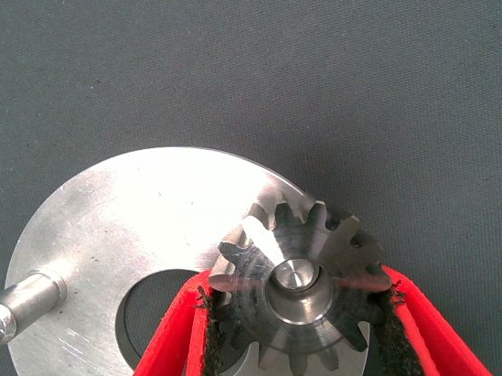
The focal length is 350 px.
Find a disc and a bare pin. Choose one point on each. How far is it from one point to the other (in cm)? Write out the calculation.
Disc: at (133, 219), depth: about 12.1 cm
Bare pin: at (14, 306), depth: about 10.7 cm
Gap in the image plane: about 4.1 cm
Depth gap = 12.1 - 10.7 = 1.4 cm
Total distance = sqrt(gap in the image plane^2 + depth gap^2) = sqrt(4.1^2 + 1.4^2) = 4.3 cm
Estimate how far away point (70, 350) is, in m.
0.132
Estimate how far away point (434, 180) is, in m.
0.125
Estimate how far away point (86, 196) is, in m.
0.121
